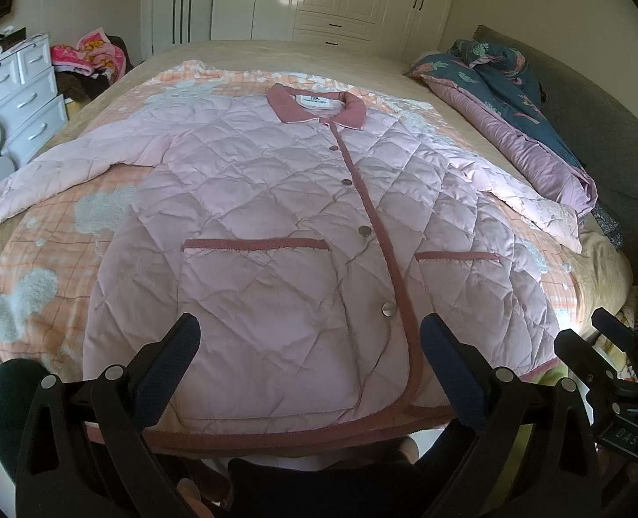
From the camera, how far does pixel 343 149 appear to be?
0.43 meters

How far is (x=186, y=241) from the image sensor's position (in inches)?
9.67

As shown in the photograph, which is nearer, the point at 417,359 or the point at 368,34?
the point at 417,359

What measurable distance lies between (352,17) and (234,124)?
253.4 centimetres

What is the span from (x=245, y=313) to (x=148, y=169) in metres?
0.30

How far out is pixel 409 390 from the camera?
21.4 centimetres

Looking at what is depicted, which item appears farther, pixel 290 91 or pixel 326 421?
pixel 290 91

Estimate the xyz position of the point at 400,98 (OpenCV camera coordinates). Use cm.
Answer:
(29.7, -56.9, 81.4)

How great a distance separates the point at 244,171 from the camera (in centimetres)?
34.0

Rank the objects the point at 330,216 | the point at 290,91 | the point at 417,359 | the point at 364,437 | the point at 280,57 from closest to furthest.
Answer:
the point at 364,437 < the point at 417,359 < the point at 330,216 < the point at 290,91 < the point at 280,57

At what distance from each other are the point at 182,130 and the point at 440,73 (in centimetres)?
117.4

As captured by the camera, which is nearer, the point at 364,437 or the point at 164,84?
the point at 364,437

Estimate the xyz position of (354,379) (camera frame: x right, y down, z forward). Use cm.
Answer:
(3.0, 10.1, 21.1)

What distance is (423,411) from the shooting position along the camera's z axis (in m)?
0.20

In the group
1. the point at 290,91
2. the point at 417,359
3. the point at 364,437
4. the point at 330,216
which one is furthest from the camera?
the point at 290,91

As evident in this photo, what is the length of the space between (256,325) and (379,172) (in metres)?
0.31

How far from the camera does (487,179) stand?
1.476 ft

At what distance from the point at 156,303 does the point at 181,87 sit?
29.01 inches

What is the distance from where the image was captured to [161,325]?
190 millimetres

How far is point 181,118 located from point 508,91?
1290 mm

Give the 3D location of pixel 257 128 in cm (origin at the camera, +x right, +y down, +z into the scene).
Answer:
(-10.5, -22.3, 41.8)

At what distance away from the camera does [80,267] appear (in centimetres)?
24.0

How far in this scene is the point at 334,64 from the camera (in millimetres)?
1029
